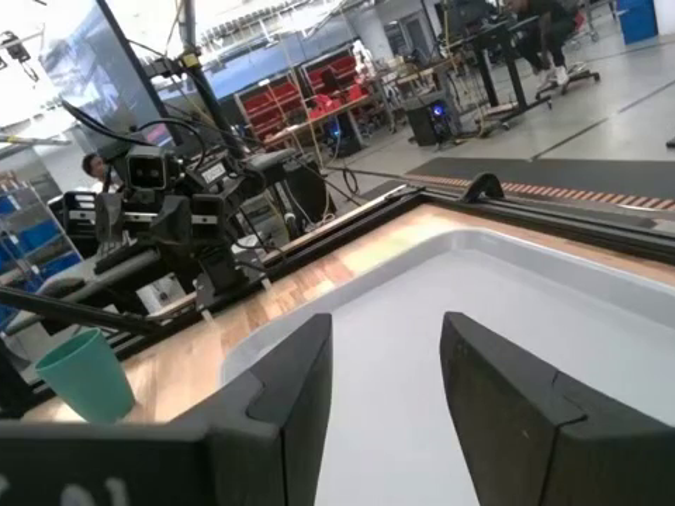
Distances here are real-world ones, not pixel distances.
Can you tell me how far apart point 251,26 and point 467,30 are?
229.1 centimetres

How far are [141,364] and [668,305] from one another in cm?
69.3

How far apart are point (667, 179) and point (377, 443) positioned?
2.928 meters

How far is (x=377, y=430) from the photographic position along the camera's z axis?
0.350m

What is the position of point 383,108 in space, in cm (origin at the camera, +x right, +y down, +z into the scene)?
(53.8, -169.6, 533.0)

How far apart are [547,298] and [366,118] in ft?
16.946

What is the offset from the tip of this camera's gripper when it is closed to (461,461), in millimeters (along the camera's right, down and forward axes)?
(70, 119, 187)

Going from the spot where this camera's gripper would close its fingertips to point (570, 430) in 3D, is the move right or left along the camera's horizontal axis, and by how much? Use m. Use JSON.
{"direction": "right", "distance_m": 0.017}

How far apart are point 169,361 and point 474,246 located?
0.470 metres

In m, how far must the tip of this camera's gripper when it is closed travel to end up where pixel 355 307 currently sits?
0.448

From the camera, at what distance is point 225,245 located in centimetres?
76.3

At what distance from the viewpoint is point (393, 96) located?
524.9 cm

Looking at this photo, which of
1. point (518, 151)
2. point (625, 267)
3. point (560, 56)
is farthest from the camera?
point (560, 56)

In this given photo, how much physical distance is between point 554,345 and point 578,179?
3089 millimetres

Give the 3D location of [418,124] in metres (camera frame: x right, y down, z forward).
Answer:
(0.916, -1.458, 5.125)

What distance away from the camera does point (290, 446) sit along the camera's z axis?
61 mm

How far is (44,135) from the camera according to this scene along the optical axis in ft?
14.690

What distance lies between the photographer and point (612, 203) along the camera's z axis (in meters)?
2.559

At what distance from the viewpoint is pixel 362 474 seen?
1.044 ft

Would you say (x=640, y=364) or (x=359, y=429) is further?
(x=359, y=429)

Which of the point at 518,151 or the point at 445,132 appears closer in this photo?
the point at 518,151

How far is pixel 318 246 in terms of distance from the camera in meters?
0.841

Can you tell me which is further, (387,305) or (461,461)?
(387,305)

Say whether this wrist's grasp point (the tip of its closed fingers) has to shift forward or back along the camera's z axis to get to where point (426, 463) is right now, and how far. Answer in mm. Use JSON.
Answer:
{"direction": "forward", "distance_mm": 196}

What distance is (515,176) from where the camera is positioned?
355.3cm

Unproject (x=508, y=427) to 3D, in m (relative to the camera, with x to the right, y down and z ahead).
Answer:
(0.027, 0.027, 0.070)

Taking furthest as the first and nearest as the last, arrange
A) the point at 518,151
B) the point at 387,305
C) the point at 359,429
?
the point at 518,151, the point at 387,305, the point at 359,429
